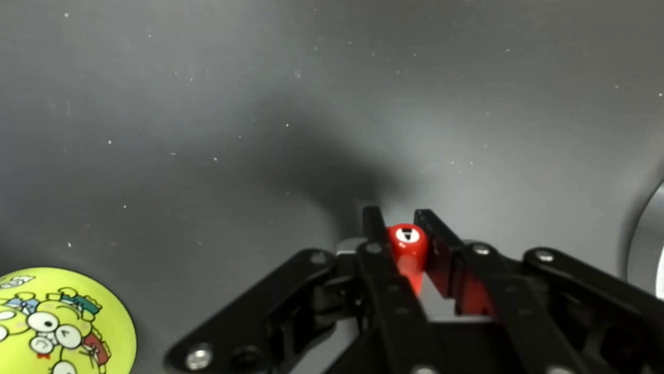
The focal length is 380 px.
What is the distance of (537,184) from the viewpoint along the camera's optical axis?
0.703 ft

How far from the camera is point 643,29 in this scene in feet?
0.660

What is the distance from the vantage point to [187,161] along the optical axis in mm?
192

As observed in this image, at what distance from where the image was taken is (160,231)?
0.649ft

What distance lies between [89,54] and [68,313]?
0.116 metres

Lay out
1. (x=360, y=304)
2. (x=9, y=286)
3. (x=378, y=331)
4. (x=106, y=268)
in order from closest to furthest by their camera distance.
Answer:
(x=378, y=331)
(x=360, y=304)
(x=9, y=286)
(x=106, y=268)

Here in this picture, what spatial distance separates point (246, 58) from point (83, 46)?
0.237 ft

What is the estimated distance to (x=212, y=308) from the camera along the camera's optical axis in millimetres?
211

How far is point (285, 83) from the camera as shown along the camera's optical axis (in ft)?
0.618

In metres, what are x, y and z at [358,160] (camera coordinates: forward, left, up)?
(0.201, -0.014, 0.014)

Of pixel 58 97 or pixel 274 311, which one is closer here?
pixel 274 311

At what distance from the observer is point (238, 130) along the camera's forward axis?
0.191m

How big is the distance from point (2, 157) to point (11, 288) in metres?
0.062

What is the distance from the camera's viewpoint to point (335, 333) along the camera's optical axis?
222 mm

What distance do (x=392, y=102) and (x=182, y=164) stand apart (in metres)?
0.110

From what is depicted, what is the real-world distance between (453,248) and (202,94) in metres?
0.134

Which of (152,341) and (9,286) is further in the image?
(152,341)

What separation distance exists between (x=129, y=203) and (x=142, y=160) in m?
0.024

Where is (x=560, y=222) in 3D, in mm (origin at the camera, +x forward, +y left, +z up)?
(221, -132, -20)

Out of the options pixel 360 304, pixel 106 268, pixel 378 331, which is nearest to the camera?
pixel 378 331

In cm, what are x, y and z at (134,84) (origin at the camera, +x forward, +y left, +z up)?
(18.1, 9.3, 4.8)

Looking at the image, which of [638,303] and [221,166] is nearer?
[638,303]

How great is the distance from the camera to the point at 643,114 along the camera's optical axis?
0.212 metres
